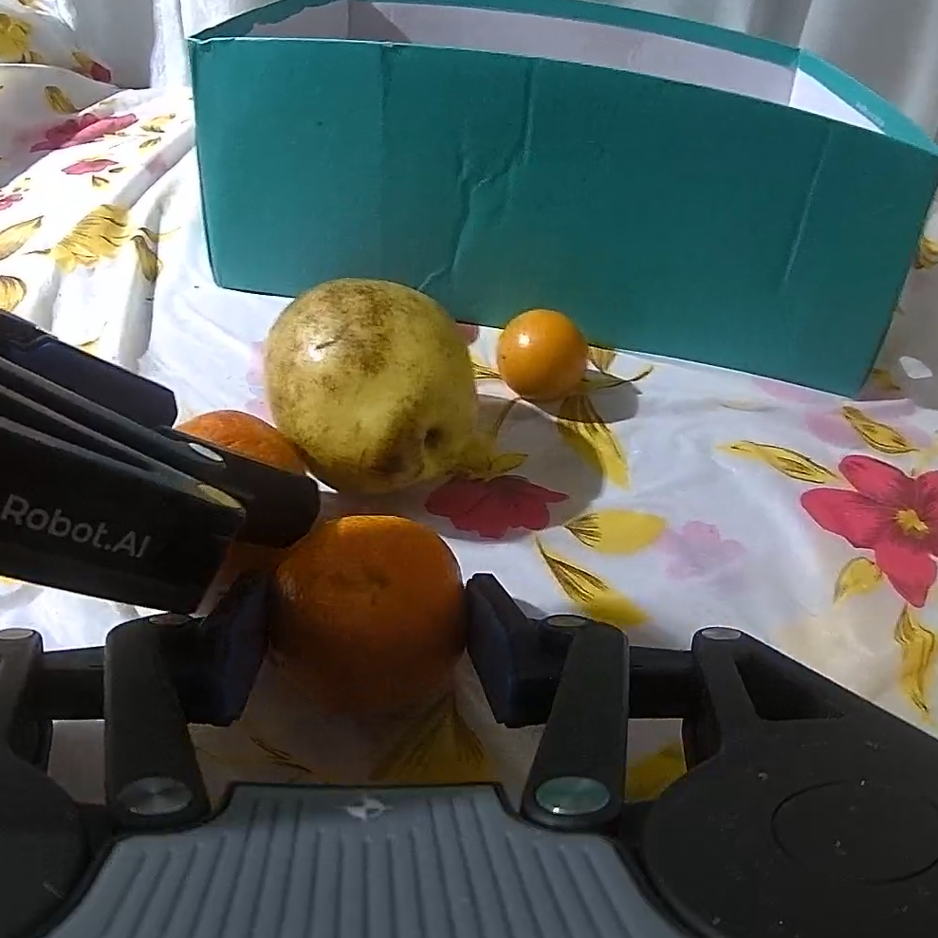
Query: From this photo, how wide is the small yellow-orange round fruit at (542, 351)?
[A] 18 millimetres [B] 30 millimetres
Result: B
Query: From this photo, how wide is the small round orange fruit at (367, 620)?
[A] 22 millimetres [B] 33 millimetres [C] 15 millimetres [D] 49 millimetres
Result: B
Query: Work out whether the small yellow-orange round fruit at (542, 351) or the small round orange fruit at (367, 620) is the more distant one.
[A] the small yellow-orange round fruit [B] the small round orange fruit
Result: A
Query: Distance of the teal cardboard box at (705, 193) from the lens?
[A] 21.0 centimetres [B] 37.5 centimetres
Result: A
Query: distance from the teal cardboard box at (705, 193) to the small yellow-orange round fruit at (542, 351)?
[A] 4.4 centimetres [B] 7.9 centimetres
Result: B
